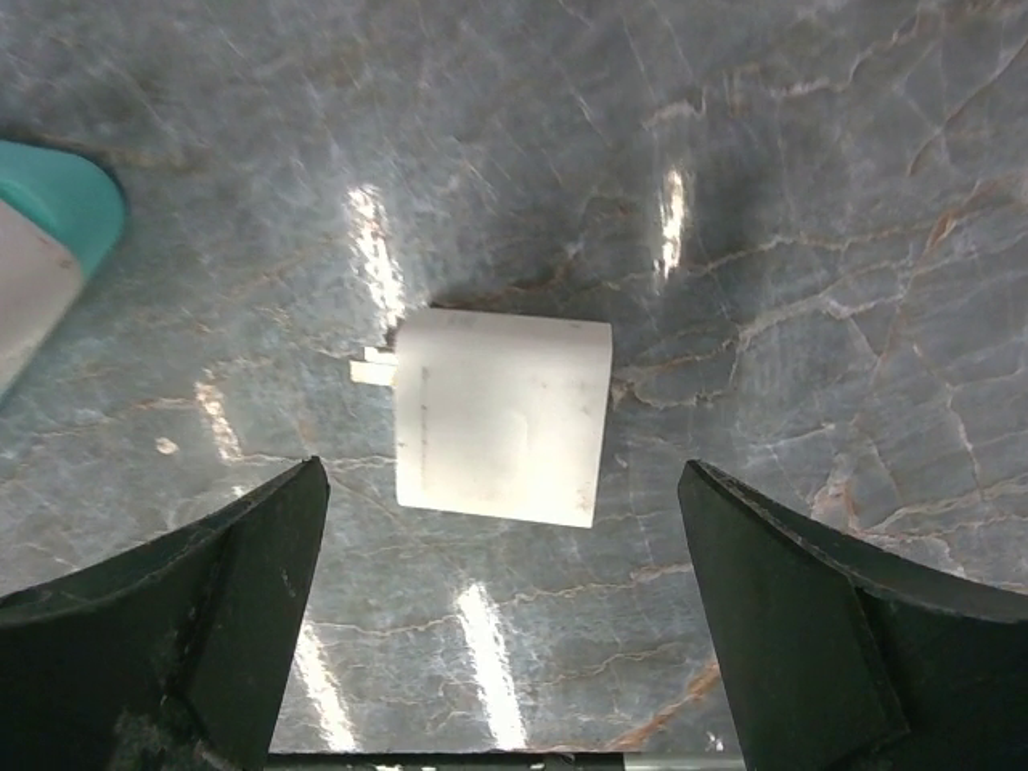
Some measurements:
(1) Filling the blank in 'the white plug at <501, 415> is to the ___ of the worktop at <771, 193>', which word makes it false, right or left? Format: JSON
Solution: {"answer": "right"}
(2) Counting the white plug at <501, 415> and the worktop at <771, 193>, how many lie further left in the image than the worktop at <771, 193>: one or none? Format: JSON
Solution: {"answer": "one"}
